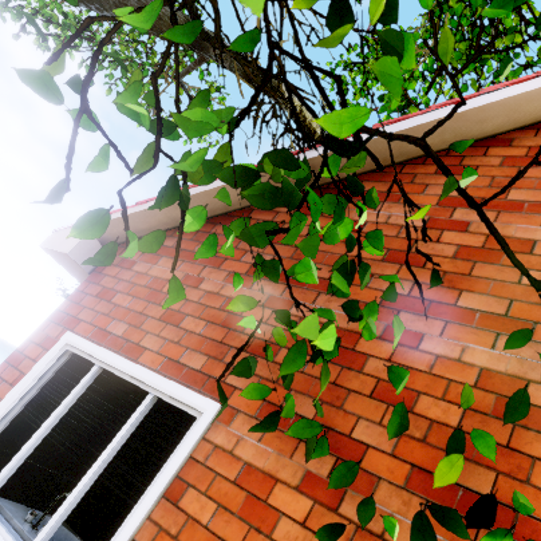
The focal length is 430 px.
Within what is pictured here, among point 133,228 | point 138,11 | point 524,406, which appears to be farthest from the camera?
point 133,228

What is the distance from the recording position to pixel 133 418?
118 inches

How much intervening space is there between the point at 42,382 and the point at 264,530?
2.58 meters

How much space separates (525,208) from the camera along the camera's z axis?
278cm

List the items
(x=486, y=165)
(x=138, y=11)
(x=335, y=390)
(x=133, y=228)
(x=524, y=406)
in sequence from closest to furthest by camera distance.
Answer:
(x=524, y=406) → (x=138, y=11) → (x=335, y=390) → (x=486, y=165) → (x=133, y=228)

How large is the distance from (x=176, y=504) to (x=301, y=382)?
38.6 inches

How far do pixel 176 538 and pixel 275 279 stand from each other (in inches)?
61.2

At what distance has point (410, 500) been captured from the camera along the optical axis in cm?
184

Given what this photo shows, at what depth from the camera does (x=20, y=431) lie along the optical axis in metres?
4.27

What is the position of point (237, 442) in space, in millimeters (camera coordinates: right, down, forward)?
(-184, 1022, 2489)

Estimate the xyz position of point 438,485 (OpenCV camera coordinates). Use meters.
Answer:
(0.64, 0.82, 1.49)

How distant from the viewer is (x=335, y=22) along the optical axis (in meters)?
1.61

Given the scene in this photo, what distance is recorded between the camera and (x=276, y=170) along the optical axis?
1890mm

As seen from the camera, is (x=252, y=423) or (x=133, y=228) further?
(x=133, y=228)

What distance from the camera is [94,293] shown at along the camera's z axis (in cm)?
436

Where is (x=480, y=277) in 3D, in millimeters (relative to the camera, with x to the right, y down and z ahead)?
(1323, 47, 2548)

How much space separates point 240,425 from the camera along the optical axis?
101 inches

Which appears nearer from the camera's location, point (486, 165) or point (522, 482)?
point (522, 482)

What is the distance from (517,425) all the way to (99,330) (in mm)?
3336

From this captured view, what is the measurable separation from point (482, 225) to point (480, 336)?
3.08 ft

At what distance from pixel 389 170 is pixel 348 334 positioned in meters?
1.75

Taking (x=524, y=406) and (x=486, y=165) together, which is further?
(x=486, y=165)

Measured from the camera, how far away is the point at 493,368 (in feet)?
6.91
